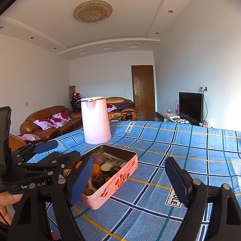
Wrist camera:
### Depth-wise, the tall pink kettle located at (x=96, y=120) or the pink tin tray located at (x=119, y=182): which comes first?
The closer one is the pink tin tray.

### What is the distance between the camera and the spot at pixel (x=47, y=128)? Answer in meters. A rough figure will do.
Looks like 2.0 m.

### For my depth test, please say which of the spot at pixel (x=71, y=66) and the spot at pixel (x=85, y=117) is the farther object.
That's the spot at pixel (x=71, y=66).

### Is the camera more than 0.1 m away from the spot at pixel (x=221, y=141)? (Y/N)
Y

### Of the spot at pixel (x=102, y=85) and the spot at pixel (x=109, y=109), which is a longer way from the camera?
It would be the spot at pixel (x=102, y=85).

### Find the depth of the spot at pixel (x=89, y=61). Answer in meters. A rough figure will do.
I'd say 4.1 m.

